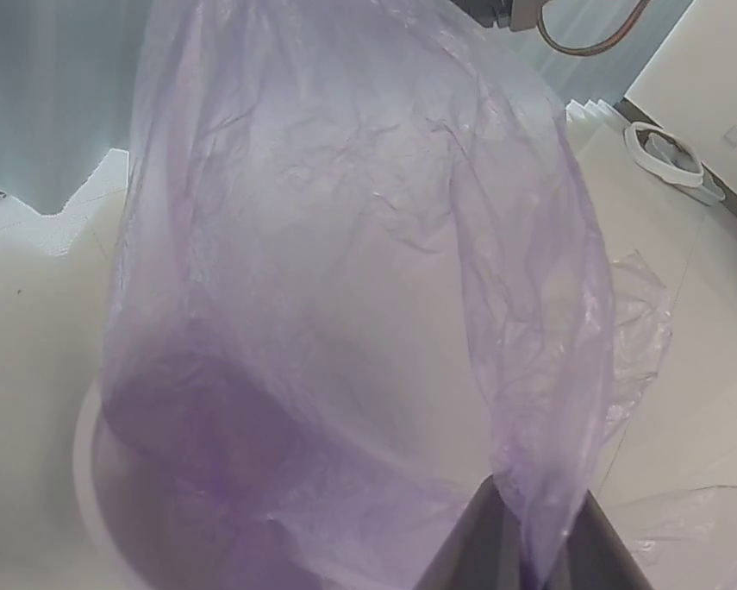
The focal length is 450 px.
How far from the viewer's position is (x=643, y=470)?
2.083ft

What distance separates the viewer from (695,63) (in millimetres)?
1456

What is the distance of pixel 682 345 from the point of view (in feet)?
2.97

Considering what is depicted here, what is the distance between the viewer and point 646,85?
1669mm

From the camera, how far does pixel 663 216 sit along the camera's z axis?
1.31 metres

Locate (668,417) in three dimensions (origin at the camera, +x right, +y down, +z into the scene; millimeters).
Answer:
(568, 261, 738)

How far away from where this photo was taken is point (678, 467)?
656mm

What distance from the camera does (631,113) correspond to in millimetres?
1790

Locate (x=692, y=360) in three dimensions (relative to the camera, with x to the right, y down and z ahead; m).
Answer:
(0.751, 0.181, 0.877)

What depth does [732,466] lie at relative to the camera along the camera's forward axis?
2.272 feet

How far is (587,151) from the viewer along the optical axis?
54.98 inches
